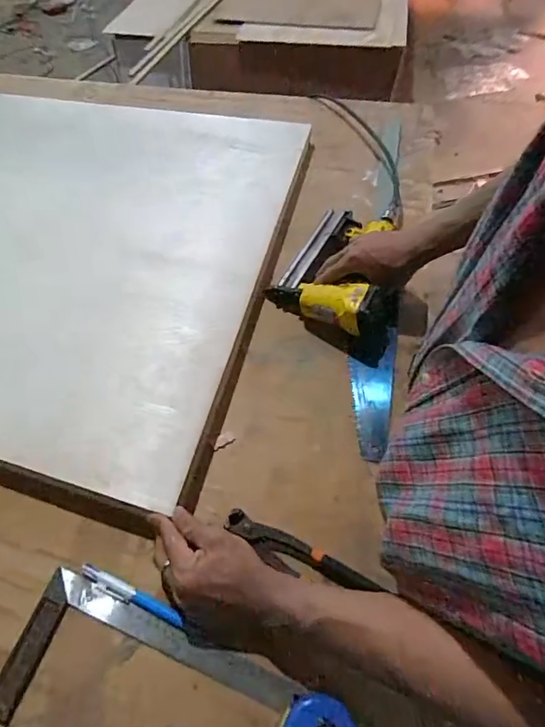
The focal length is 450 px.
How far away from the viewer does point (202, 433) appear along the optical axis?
545 millimetres

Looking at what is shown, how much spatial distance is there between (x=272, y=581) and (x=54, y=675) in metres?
0.235

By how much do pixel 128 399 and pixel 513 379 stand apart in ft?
1.438

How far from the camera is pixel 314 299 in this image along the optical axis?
65.2cm

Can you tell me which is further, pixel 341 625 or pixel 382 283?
pixel 382 283

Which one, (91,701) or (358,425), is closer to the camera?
(91,701)

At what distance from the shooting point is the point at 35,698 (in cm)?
42.9

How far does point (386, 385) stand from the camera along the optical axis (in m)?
0.636

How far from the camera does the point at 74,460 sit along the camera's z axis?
0.518 metres

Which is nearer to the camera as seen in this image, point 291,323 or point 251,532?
point 251,532

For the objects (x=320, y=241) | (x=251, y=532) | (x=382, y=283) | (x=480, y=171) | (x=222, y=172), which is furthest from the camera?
(x=480, y=171)

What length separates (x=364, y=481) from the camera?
1.847 feet

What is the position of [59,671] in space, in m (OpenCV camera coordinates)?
(-0.212, 0.297, 0.444)

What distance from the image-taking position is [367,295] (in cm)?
61.7

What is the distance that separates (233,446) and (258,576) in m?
0.166

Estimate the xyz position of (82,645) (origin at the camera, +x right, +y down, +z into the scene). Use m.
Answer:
(-0.195, 0.280, 0.459)

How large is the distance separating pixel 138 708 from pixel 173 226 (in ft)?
2.135

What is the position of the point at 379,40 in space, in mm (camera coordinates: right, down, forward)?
(537, -1677, 2271)

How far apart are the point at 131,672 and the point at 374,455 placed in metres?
0.347

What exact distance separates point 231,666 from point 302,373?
0.345m

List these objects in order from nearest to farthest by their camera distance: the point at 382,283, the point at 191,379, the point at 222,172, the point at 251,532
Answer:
the point at 251,532, the point at 191,379, the point at 382,283, the point at 222,172

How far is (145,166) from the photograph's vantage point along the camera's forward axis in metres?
0.821

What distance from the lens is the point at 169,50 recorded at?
2.284 metres
